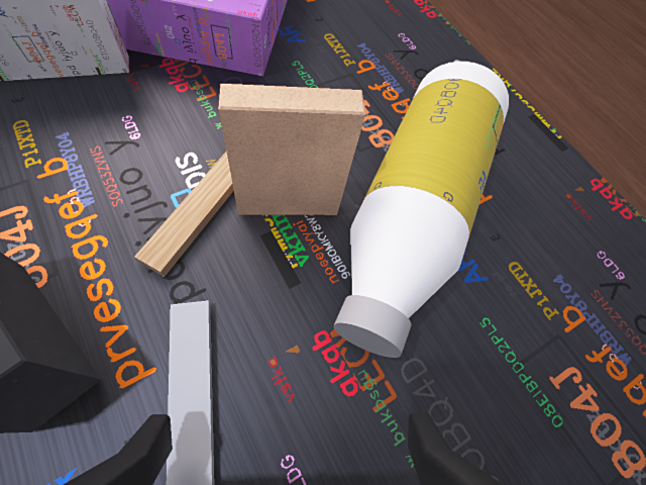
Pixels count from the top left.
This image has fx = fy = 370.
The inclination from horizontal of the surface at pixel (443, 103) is 24°.
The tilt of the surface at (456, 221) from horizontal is 33°.
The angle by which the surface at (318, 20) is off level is 0°.
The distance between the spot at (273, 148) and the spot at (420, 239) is 7.2 cm.
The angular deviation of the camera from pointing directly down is 26°.
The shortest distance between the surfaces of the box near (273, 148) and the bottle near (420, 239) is 1.1 cm.
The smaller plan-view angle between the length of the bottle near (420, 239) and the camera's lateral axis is 66°.
